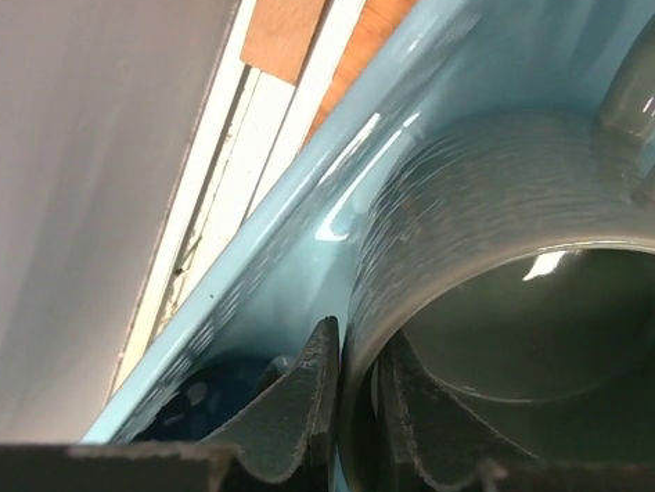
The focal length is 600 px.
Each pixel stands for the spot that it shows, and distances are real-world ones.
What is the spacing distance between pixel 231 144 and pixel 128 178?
51 mm

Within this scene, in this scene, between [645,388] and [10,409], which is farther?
[10,409]

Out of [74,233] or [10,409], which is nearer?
[74,233]

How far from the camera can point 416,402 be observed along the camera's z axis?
0.296 ft

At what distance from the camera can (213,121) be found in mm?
247

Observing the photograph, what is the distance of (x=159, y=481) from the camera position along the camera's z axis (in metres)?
0.03

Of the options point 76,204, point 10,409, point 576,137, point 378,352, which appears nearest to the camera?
point 378,352

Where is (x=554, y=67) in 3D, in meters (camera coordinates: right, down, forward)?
(0.062, -0.049, 0.161)

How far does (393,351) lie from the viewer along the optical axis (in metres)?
0.11

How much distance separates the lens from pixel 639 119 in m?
0.13

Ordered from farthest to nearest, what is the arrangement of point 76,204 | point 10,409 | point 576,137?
1. point 10,409
2. point 76,204
3. point 576,137

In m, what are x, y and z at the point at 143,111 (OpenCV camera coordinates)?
(-0.059, -0.043, 0.199)

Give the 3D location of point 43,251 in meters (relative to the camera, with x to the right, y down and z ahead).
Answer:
(-0.086, 0.002, 0.187)

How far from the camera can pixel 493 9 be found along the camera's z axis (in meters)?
0.16

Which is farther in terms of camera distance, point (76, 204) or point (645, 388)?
point (76, 204)

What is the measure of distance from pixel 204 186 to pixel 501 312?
144 mm

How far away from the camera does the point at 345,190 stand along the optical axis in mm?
190

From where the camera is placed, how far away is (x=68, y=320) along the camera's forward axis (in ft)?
0.76

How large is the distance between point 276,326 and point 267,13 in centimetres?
11.2

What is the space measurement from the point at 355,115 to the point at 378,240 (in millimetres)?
45

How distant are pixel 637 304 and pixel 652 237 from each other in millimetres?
78

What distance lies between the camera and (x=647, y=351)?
163mm

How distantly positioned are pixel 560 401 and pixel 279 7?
0.533 feet
